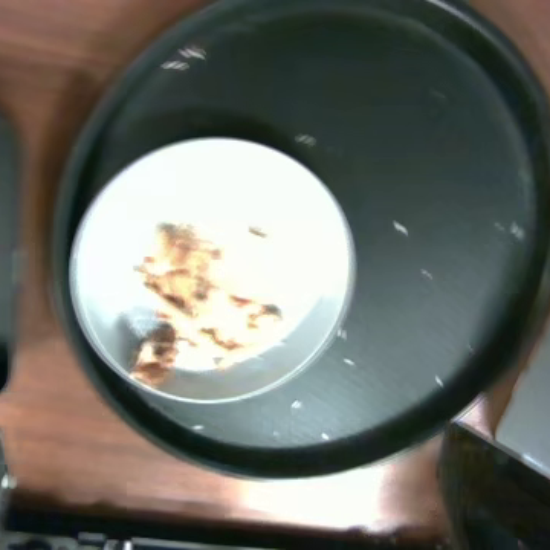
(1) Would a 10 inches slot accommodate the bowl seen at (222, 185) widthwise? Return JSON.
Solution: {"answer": true}
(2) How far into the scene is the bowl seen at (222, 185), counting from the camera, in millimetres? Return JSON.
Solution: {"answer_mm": 327}
